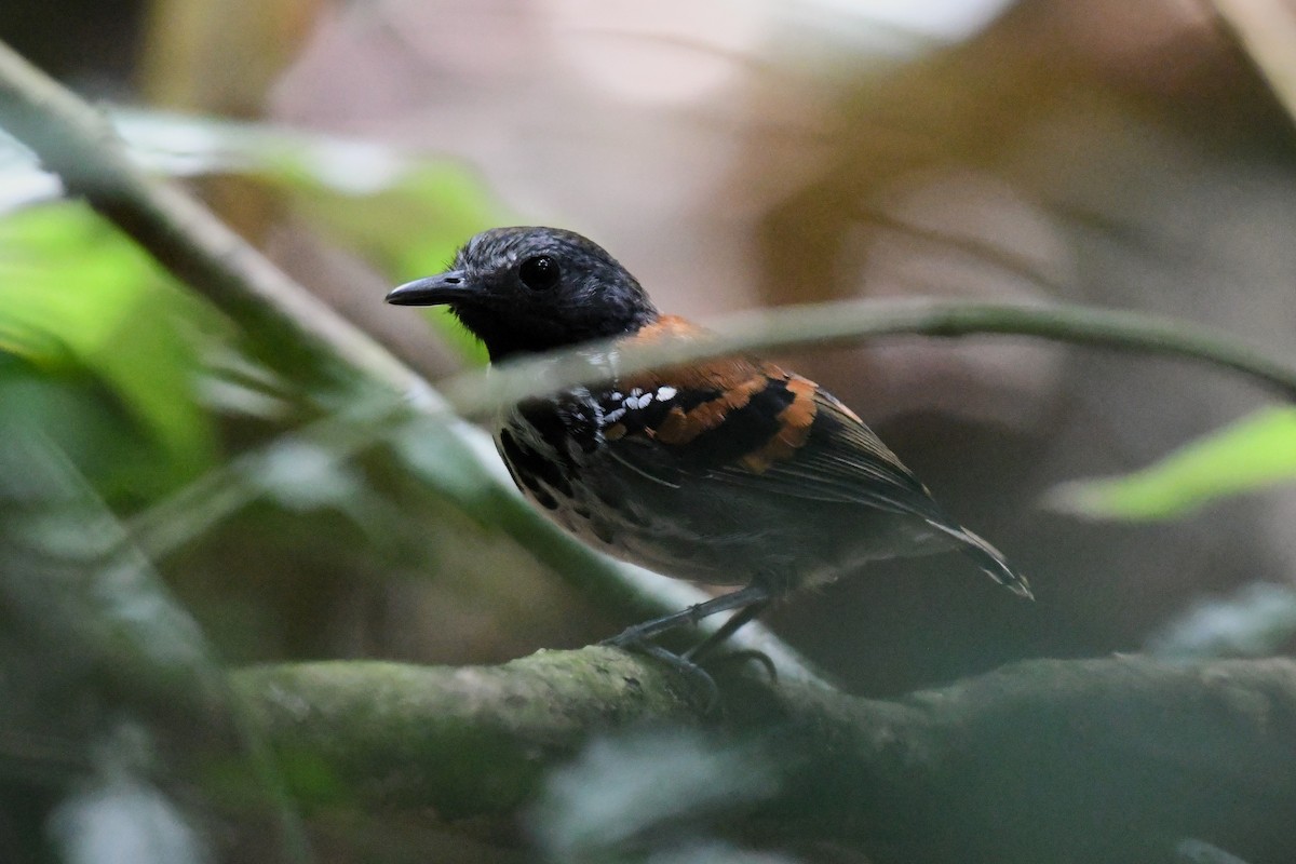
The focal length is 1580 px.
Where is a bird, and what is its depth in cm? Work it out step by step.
Pixel: (682, 444)
Endpoints: (422, 279), (1029, 595)
Span in pixels = sqrt((1029 - 422)^2 + (595 - 279)^2) = 684 px
True span: about 10.1 cm
Distance = focal length * true span / span in pixels = 1580 * 10.1 / 684 = 23.3 cm
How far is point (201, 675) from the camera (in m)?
0.166
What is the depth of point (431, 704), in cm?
17.6
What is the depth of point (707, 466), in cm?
22.9
